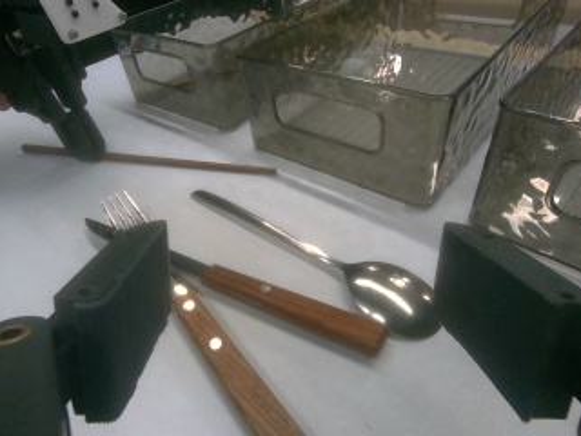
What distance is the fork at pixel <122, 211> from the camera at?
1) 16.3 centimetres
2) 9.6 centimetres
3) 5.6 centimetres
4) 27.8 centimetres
4
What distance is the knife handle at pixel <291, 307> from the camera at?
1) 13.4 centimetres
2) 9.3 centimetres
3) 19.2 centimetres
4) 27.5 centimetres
3
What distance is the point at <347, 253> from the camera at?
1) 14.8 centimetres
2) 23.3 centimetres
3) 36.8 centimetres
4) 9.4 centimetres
2
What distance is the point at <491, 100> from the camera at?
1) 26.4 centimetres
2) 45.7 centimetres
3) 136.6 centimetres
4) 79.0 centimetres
1
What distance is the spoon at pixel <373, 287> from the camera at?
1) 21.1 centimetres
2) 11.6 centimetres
1
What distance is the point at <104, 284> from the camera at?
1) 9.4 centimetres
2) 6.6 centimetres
2
